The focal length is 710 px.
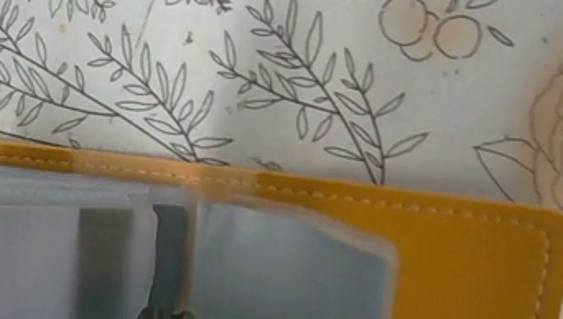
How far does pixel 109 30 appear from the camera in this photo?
0.509 feet

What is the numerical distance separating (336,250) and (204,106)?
0.134 feet

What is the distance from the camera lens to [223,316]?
146 millimetres

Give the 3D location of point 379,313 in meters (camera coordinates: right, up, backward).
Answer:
(0.019, -0.030, -0.141)

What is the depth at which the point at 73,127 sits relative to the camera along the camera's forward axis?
0.16m

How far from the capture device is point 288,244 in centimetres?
14.4

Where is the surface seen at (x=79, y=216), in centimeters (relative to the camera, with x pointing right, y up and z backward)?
(-4.1, -1.1, -13.9)

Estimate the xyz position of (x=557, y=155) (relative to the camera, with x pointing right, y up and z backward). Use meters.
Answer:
(0.050, 0.000, -0.141)

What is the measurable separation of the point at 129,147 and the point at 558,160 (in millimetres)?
85

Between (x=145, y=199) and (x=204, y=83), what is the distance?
0.090 ft

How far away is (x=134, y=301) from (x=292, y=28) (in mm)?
65

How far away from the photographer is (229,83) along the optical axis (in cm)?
15.1

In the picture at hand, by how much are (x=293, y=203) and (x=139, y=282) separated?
36 mm

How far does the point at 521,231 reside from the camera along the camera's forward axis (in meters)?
0.14

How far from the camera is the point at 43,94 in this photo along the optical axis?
0.16 metres

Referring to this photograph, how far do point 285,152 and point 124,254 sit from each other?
0.04 meters

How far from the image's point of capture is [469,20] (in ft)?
0.47

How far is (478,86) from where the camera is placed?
143mm
